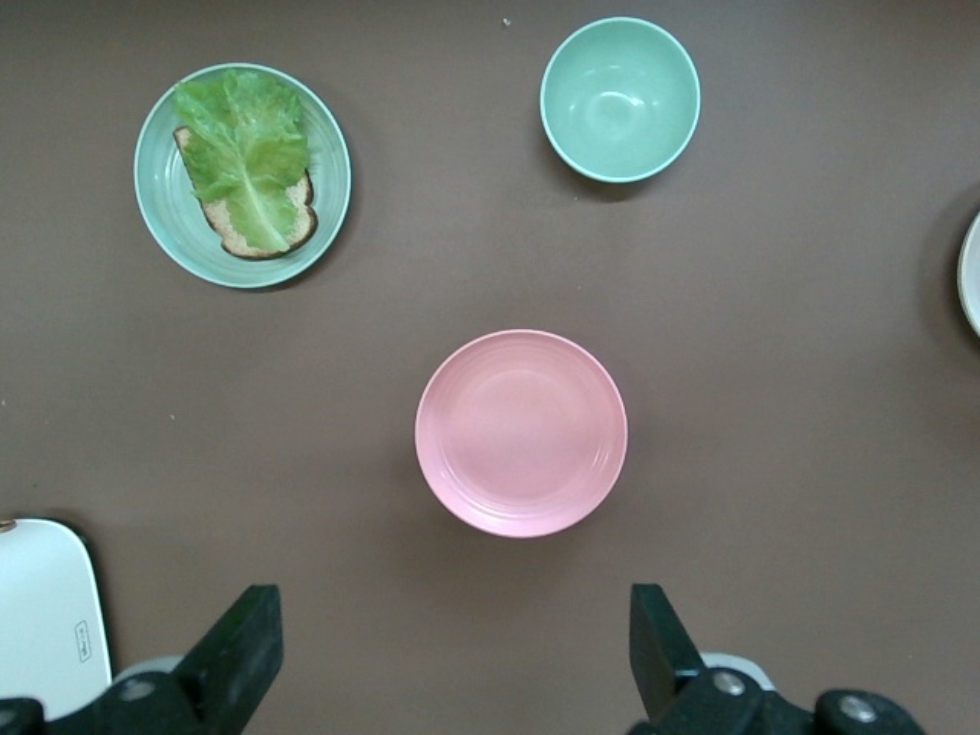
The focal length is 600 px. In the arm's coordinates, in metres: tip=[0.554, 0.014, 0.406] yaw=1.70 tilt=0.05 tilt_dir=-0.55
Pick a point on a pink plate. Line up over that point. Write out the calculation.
Pink plate: pixel (522, 414)
Where the gripper would land: (497, 385)
Gap right in the image ≈ 0.024 m
Gap up in the image ≈ -0.027 m
Image right, in the arm's axes = (cos(yaw), sin(yaw)) = (cos(1.70), sin(1.70)) = (-0.129, 0.992)
Image up, in the arm's axes = (-sin(yaw), cos(yaw)) = (-0.992, -0.129)
Move = gap right × image right + gap up × image up = 0.024 × (-0.129, 0.992) + (-0.027) × (-0.992, -0.129) = (0.024, 0.027) m
New position = tip + move = (0.554, 0.014) + (0.024, 0.027) = (0.578, 0.041) m
Length of the move = √(0.024² + 0.027²) = 0.036 m
Already lined up (within 0.02 m)? 0.036 ≥ 0.02, so no
